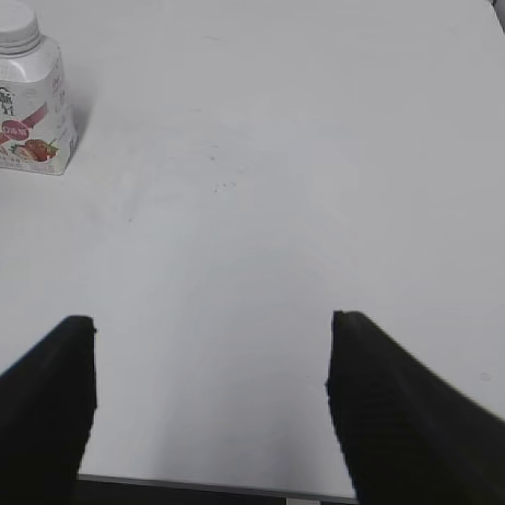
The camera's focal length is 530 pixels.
To center the gripper on the bottle seen at (25, 104), go left or right?
left
Report the distance the bottle seen at (25, 104) lies ahead of the fingertips along the gripper's heading. [metres]
0.300 m
